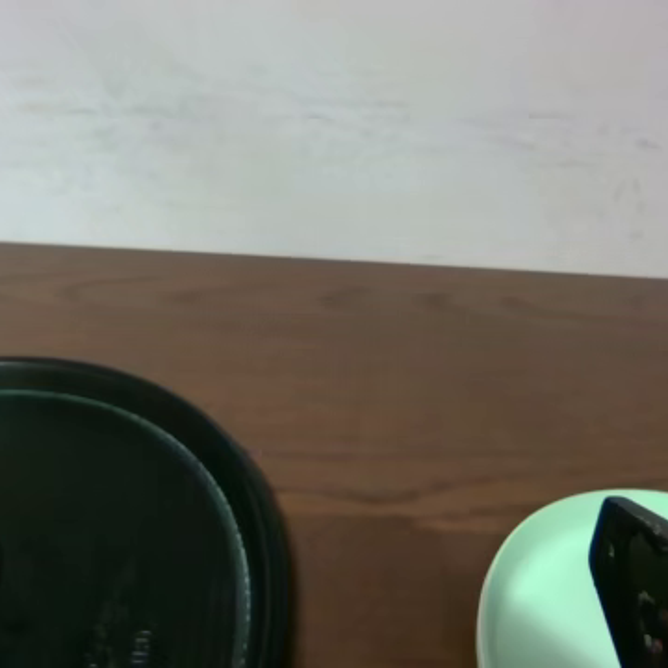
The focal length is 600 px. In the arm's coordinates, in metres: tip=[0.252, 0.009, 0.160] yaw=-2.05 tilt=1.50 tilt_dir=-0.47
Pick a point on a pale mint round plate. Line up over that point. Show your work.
Pale mint round plate: pixel (544, 579)
Where the gripper would land: below the picture
Offset right in the picture ≈ 0.114 m
Offset up in the picture ≈ 0.120 m
Picture right, in the arm's axes = (cos(yaw), sin(yaw)) = (cos(-2.05), sin(-2.05)) = (-0.461, -0.887)
Picture up, in the arm's axes = (-sin(yaw), cos(yaw)) = (0.887, -0.461)
Move = offset right × picture right + offset up × picture up = 0.114 × (-0.461, -0.887) + 0.120 × (0.887, -0.461) = (0.054, -0.156) m
Target = tip + move = (0.252, 0.009) + (0.054, -0.156) = (0.306, -0.147) m
Distance to move = √(0.054² + (-0.156)²) = 0.165 m
Lined up already (within 0.02 m)? 0.165 ≥ 0.02, so no
